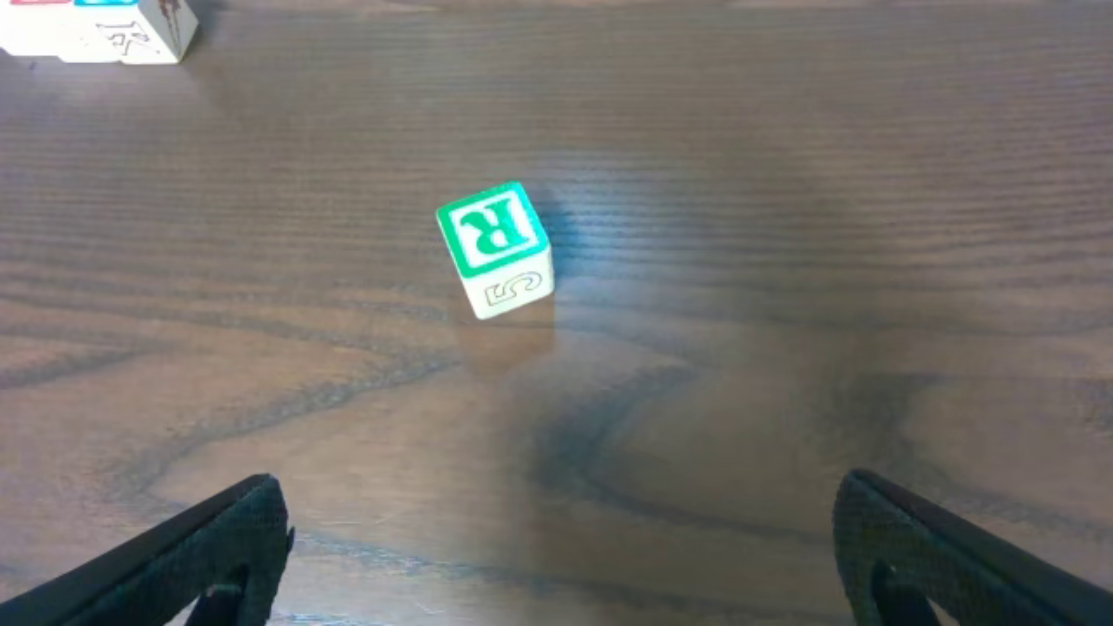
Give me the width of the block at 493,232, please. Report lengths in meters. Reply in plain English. 0.029 m or so.
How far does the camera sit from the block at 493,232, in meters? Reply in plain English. I'd estimate 0.180 m.
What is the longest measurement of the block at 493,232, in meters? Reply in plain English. Looks like 0.041 m.
